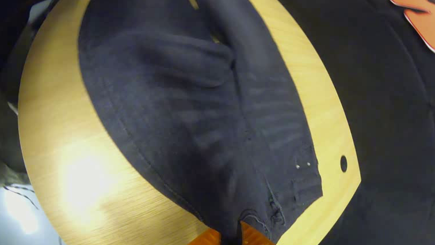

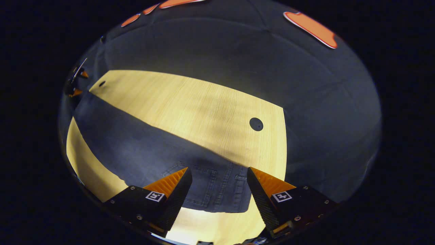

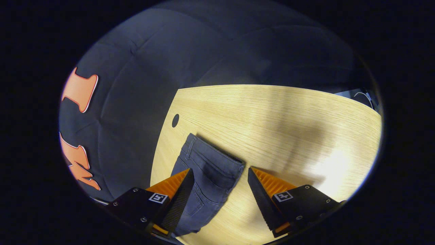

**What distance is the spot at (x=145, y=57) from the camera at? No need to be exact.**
around 26 centimetres

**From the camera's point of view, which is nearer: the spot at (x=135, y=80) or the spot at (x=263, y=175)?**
the spot at (x=263, y=175)

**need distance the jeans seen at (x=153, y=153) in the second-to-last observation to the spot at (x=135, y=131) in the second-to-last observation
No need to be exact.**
around 9 centimetres

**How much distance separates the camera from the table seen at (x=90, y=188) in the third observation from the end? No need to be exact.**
around 14 centimetres

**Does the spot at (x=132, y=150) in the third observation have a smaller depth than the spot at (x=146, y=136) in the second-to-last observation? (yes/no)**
no

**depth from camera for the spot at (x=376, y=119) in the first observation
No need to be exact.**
around 45 centimetres

